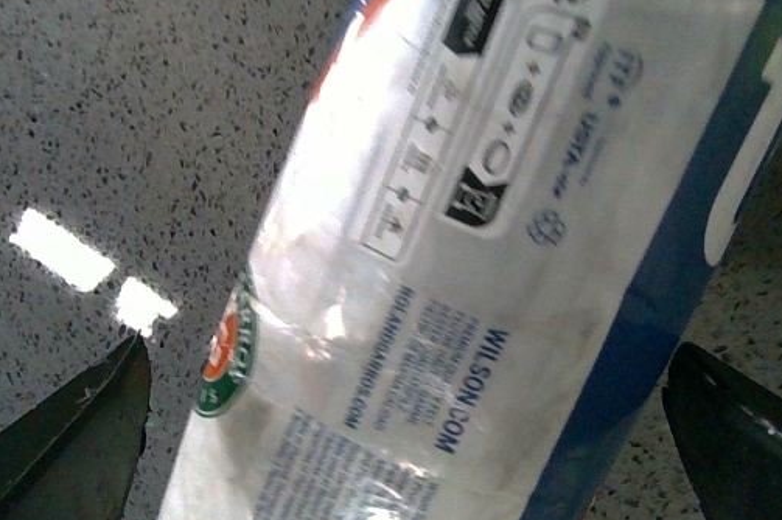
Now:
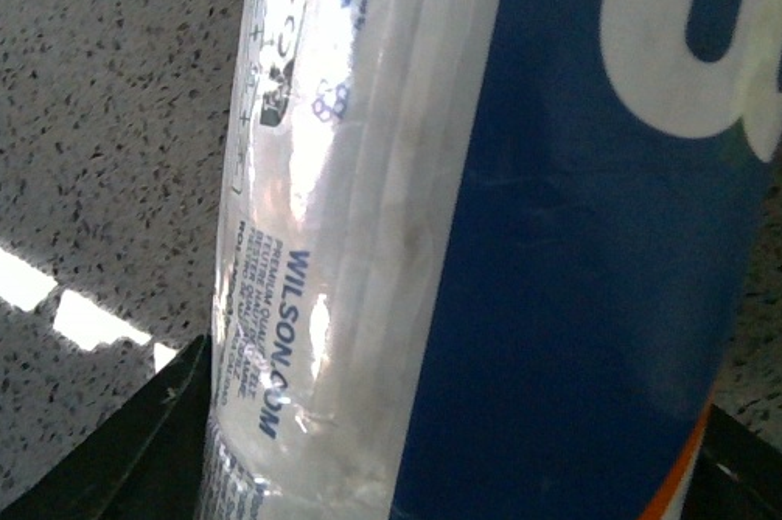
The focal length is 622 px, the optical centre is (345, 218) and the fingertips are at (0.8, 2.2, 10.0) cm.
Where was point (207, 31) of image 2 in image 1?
[321, 32]
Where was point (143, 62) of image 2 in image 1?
[263, 56]
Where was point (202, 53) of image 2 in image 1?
[316, 50]
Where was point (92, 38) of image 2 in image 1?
[218, 32]
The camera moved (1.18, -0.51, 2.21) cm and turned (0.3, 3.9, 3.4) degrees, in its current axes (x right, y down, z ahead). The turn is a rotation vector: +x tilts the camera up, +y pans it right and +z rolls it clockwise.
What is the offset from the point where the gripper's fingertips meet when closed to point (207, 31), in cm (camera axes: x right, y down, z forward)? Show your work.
Same point in image 1: (321, 32)
Lens distortion: small
Without the rotation = (321, 32) rotated by (-0.3, -3.9, -3.4) degrees = (268, 38)
Disparity in x = 268 - 207 = 61 px
Pixels from centre = 268 - 345 = -77 px
Depth = (focal length * move right - pixels from centre * move ahead) / disparity = (622 * 1.18 - (-77) * 2.21) / 61 = (733.96 - (-170.17)) / 61 = 904.13 / 61 = 14.8 cm
Right of the camera = (x - centre x) * depth / focal length = (207 - 345) * 14.8 / 622 = -3.3 cm
Down from the camera = (y - centre y) * depth / focal length = (31 - 218) * 14.8 / 622 = -4.4 cm
From the fingertips = (right, down, depth) - fingertips = (-3.3, -4.4, 14.8) - (0.8, 2.2, 10.0) = (-4.1, -6.6, 4.8) cm
Between the fingers? no
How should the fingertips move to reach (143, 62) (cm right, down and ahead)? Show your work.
Same point in image 1: (263, 56)
Lens distortion: small
Without the rotation = (263, 56) rotated by (-0.3, -3.9, -3.4) degrees = (210, 64)
Disparity in x = 210 - 143 = 67 px
Pixels from centre = 210 - 345 = -135 px
Depth = (focal length * move right - pixels from centre * move ahead) / disparity = (622 * 1.18 - (-135) * 2.21) / 67 = (733.96 - (-298.35)) / 67 = 1032.31 / 67 = 15.4 cm
Right of the camera = (x - centre x) * depth / focal length = (143 - 345) * 15.4 / 622 = -5.0 cm
Down from the camera = (y - centre y) * depth / focal length = (62 - 218) * 15.4 / 622 = -3.9 cm
From the fingertips = (right, down, depth) - fingertips = (-5.0, -3.9, 15.4) - (0.8, 2.2, 10.0) = (-5.8, -6.1, 5.4) cm
Between the fingers? no
